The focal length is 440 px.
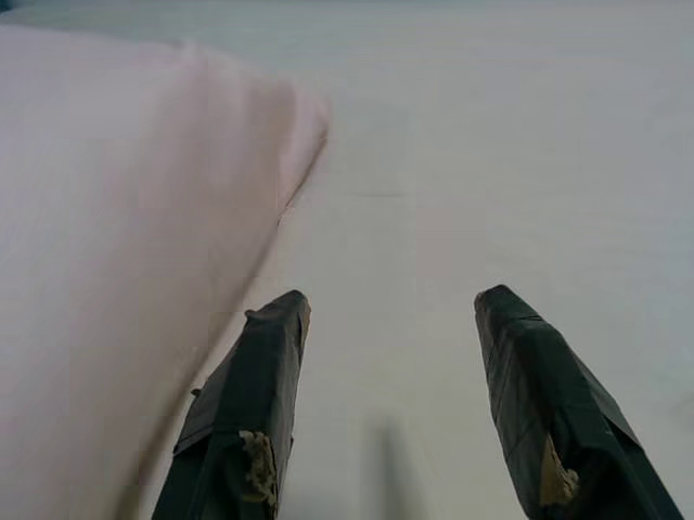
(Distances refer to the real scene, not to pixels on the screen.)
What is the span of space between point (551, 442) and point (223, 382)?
0.05 metres

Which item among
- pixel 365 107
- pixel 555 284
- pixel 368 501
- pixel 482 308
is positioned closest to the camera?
pixel 482 308

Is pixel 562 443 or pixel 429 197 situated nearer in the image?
pixel 562 443

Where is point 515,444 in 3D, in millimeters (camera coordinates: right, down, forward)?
(30, 34, 80)

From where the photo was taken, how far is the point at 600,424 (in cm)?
6.4

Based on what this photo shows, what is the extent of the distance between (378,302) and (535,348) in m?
0.18

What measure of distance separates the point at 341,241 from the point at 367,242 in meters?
0.02

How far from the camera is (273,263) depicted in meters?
0.28

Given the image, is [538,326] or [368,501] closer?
[538,326]

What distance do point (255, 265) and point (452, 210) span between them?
0.14m

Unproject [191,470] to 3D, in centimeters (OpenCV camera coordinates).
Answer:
(-2.3, 3.1, 6.2)

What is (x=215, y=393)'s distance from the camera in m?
0.07

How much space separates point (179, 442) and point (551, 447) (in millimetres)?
57

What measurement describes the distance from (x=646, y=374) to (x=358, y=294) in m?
0.15

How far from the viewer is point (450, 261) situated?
10.83 inches

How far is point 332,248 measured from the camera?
29.1cm

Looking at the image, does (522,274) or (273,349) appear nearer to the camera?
(273,349)

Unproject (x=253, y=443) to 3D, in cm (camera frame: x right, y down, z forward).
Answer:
(-1.4, 2.7, 6.3)

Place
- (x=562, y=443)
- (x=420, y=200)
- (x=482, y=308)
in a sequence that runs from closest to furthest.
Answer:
(x=562, y=443)
(x=482, y=308)
(x=420, y=200)

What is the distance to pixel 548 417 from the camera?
0.221 feet

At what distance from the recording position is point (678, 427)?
0.20m

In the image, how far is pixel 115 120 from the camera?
20.0 centimetres

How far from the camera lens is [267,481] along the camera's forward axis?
0.220ft
